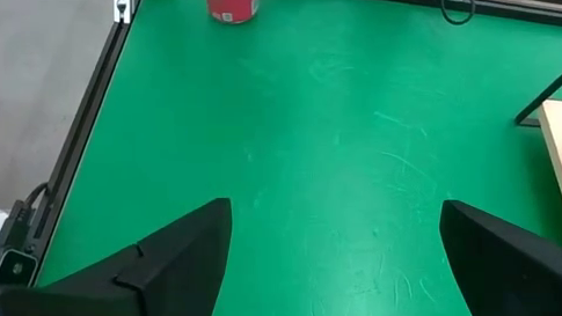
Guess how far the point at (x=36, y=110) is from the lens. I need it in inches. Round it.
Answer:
16
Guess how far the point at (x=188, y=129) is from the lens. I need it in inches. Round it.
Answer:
16
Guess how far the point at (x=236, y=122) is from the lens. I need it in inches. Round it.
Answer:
17
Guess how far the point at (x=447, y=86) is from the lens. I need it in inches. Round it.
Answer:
19
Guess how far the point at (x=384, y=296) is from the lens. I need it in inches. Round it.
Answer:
14
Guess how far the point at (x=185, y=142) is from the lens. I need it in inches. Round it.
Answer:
16
